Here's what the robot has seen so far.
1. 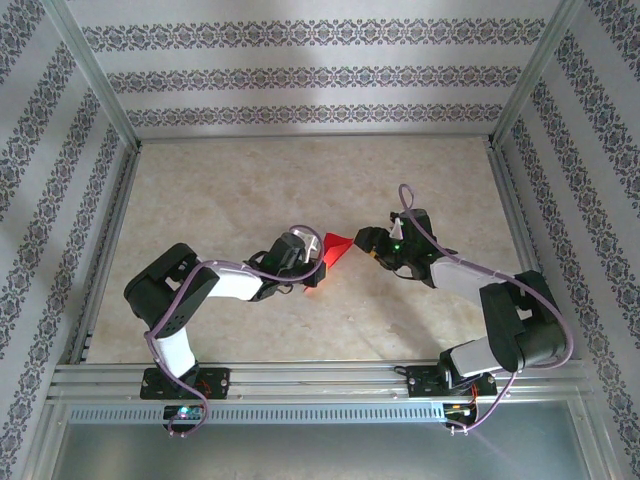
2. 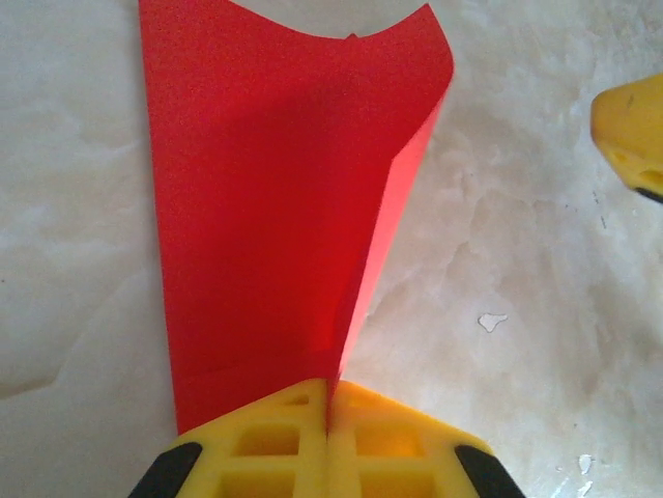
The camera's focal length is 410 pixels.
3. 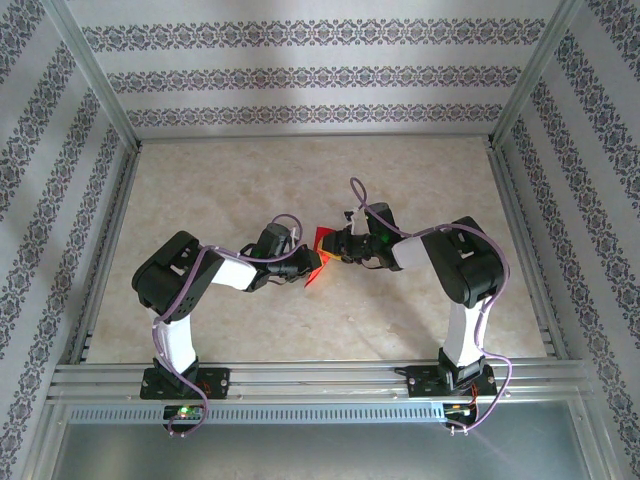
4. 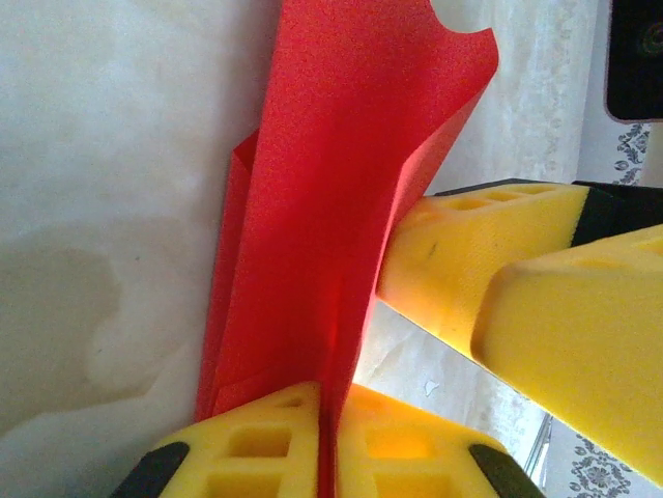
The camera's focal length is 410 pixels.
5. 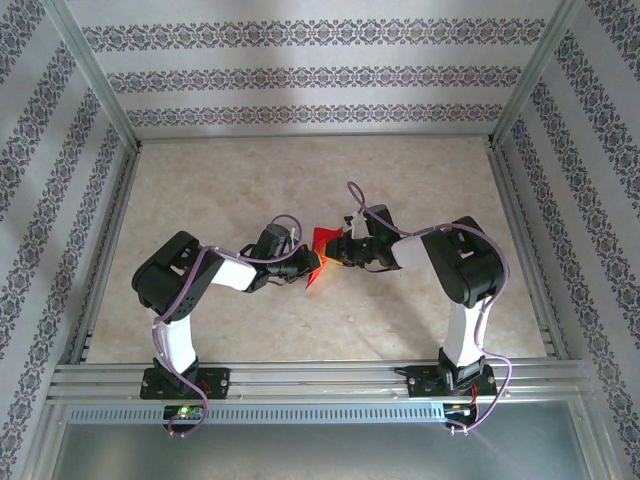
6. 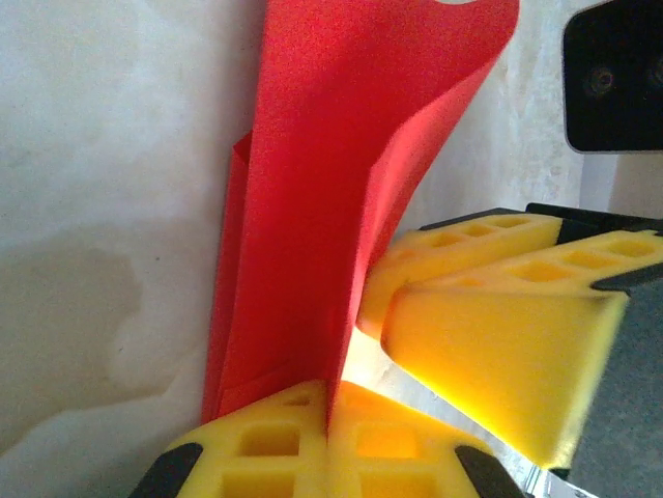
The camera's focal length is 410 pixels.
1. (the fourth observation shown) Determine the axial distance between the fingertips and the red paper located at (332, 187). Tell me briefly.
0.016 metres more.
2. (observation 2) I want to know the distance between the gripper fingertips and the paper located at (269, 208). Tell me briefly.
Estimated at 0.054 metres.
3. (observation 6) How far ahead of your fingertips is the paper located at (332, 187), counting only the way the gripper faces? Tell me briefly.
0.006 metres more.
